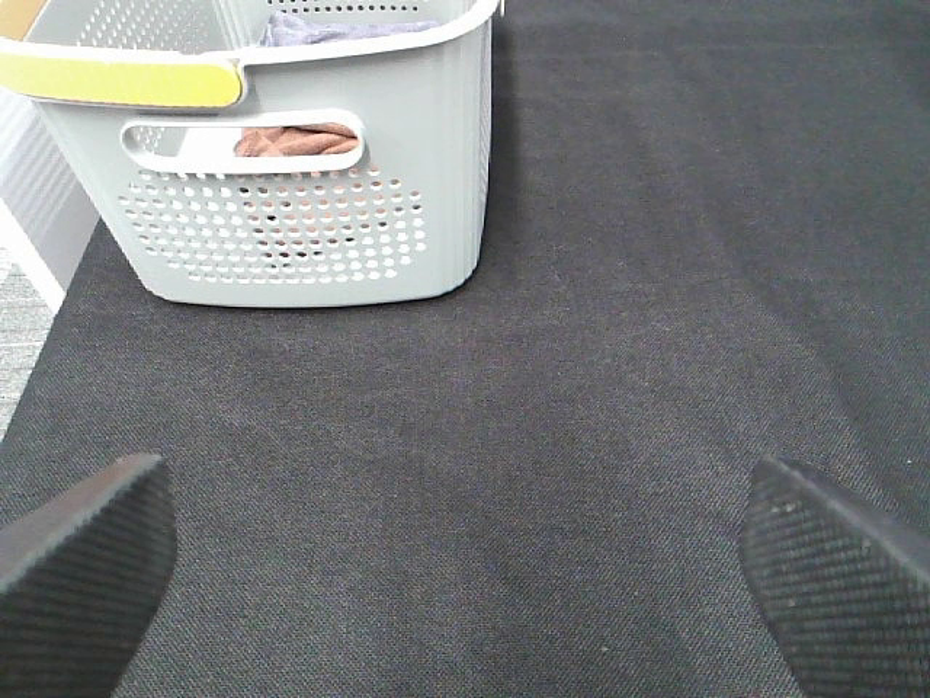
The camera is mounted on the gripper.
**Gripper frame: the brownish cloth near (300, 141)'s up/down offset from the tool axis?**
Up 2.1 cm.

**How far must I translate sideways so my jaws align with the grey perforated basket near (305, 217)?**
Left 7.7 cm.

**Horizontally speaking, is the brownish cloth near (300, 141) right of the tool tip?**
No.

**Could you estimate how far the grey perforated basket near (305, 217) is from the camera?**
About 37.3 cm.

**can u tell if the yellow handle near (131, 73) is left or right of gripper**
Left.

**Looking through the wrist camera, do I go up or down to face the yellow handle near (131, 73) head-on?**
Up.

